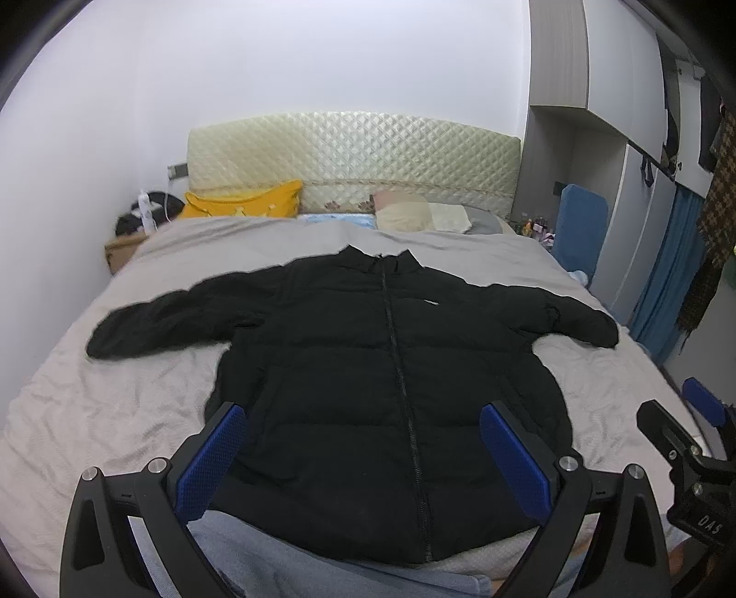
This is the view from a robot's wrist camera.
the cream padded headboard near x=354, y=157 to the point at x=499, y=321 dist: 104.2 cm
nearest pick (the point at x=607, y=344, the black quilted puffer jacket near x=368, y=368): the black quilted puffer jacket near x=368, y=368
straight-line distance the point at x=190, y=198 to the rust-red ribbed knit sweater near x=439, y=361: rust-red ribbed knit sweater not found
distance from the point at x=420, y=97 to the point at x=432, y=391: 136.9 cm
